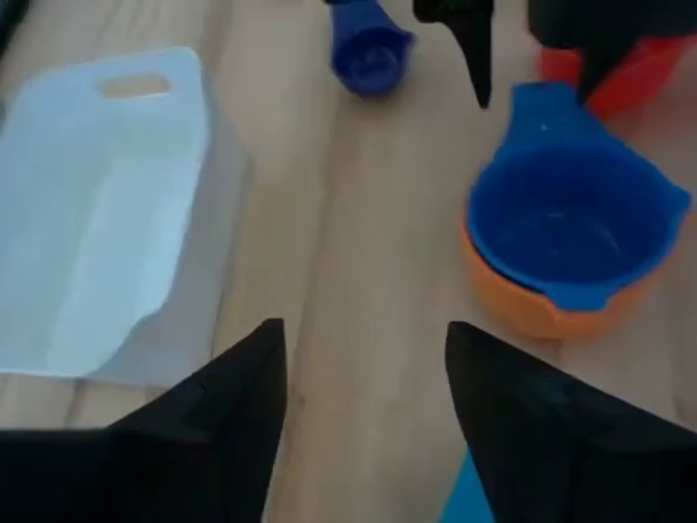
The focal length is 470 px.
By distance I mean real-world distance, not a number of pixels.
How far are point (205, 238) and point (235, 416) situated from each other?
217 millimetres

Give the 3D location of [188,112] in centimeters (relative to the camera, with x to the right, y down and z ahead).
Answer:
(-10.7, -9.9, 30.9)

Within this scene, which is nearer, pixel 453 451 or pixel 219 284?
pixel 453 451

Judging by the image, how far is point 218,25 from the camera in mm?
398

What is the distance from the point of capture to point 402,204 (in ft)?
0.936

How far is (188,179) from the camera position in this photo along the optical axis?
1.091ft

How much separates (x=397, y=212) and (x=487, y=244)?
3.14 inches

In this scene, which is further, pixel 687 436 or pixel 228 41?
pixel 228 41

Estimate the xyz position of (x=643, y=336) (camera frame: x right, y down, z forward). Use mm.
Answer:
(141, 36, 226)

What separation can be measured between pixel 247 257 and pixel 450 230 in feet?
0.413

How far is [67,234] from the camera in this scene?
335mm

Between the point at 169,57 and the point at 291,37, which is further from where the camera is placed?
the point at 291,37

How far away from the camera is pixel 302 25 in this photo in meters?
0.372

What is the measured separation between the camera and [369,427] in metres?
0.238

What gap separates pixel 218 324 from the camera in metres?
0.282

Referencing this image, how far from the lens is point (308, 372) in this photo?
25.7 centimetres

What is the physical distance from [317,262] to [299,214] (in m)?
0.037

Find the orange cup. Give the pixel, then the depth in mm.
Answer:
(527, 297), 198 mm
